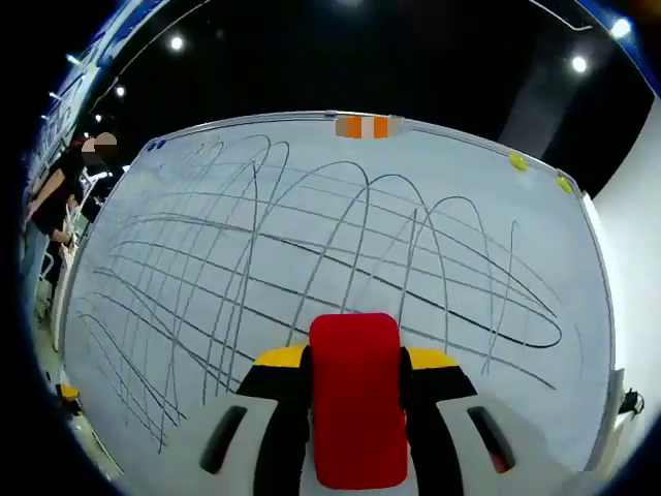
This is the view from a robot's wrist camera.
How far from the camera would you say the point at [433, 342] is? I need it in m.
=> 0.138 metres.
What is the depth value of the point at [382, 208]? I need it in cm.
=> 19.6 centimetres.
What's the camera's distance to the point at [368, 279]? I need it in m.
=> 0.163 metres.
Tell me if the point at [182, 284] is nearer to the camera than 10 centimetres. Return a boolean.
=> False
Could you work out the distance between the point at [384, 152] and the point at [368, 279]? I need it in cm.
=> 16.1 centimetres.
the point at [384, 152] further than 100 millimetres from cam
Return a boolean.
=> True
